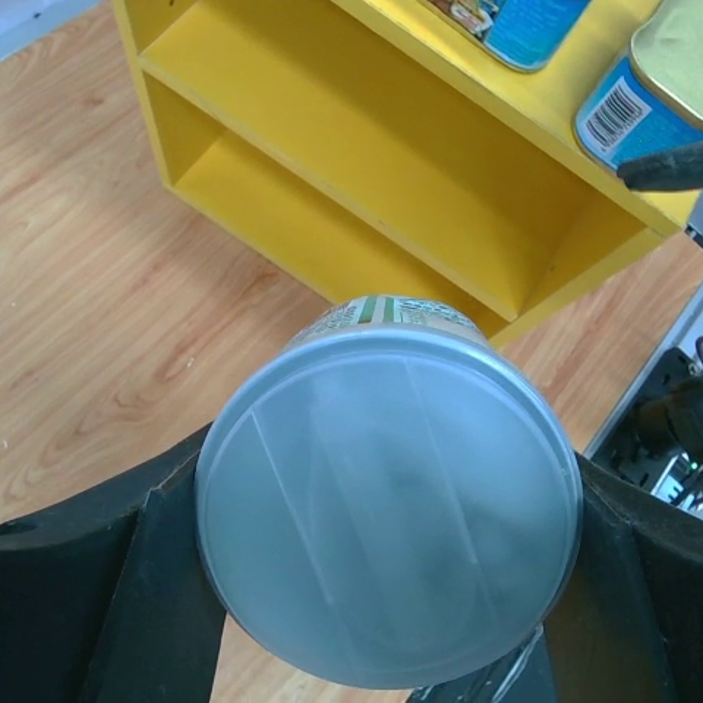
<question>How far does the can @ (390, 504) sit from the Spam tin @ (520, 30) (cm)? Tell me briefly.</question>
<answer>Somewhere around 22.6 cm.</answer>
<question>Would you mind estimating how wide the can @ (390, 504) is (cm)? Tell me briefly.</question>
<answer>About 6.6 cm across.</answer>
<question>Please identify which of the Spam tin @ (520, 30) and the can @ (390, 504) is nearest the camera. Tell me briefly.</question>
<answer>Going with the can.</answer>
